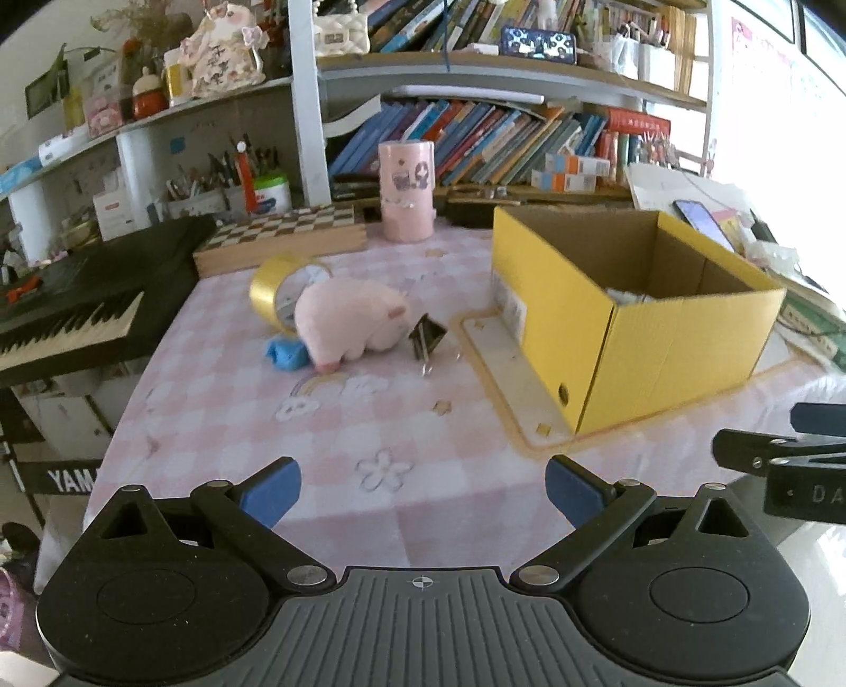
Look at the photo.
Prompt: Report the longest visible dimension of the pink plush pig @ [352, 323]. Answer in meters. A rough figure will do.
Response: about 0.11 meters

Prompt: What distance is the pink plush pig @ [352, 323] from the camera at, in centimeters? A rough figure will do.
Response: about 35 centimeters

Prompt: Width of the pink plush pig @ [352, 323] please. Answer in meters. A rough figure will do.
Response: about 0.07 meters

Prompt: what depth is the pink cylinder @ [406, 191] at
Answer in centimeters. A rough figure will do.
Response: about 57 centimeters

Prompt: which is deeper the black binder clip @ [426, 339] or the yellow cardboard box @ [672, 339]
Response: the black binder clip

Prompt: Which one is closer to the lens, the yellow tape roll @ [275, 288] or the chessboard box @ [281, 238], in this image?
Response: the yellow tape roll

